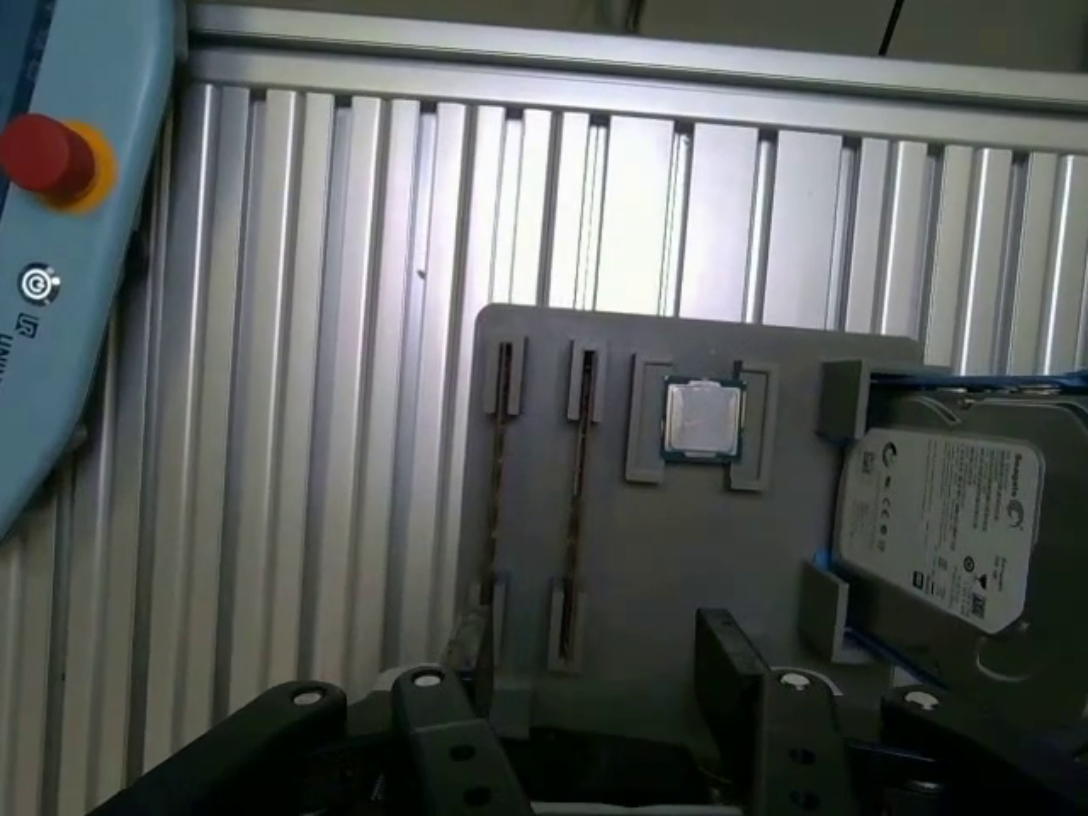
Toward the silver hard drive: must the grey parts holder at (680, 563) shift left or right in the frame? right
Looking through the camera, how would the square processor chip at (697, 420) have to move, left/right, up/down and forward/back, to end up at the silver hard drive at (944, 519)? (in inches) 2.7 inches right, 1.3 inches down, 2.7 inches back
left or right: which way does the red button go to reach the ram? right
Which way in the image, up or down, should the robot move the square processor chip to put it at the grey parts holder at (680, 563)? down
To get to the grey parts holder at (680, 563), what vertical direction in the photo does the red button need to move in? down
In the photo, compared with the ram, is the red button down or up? up
